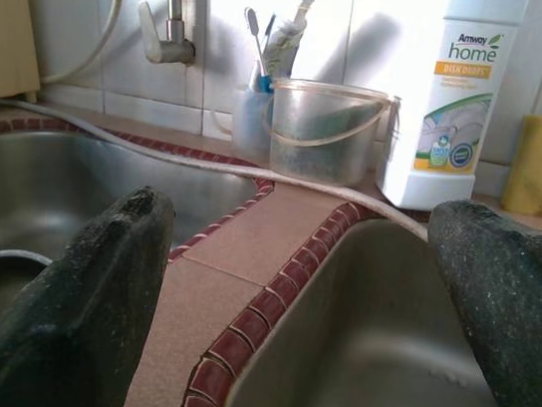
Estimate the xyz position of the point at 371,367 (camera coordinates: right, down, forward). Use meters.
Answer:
(0.098, 0.160, 0.397)

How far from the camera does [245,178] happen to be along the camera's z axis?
43.1cm

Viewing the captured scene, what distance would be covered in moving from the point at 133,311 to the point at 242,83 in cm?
47.2

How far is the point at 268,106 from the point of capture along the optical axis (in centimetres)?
43.0

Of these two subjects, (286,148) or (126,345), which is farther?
(286,148)

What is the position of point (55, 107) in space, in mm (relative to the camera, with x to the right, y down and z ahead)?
(-352, -156, 638)

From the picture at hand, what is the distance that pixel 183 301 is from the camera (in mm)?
223

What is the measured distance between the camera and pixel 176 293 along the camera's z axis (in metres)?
0.229

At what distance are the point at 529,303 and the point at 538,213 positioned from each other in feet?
1.229

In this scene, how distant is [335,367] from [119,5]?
504 millimetres

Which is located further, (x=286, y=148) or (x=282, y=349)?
(x=286, y=148)

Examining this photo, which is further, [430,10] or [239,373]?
[430,10]

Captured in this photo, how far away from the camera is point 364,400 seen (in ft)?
1.201

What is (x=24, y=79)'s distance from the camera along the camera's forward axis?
0.611m

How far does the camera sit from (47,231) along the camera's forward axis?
0.573 metres

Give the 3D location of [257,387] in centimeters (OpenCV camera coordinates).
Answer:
(-0.7, 9.5, 21.1)

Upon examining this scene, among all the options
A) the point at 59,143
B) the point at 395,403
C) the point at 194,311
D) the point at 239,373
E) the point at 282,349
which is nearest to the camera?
the point at 239,373

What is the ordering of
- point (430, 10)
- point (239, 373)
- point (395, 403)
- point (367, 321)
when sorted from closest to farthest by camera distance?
1. point (239, 373)
2. point (430, 10)
3. point (395, 403)
4. point (367, 321)

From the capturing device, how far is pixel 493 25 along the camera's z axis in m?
0.300

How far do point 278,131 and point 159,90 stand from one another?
0.884 feet

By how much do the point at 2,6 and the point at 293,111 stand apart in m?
0.492

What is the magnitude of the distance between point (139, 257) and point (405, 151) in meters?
0.316

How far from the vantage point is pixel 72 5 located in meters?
0.588
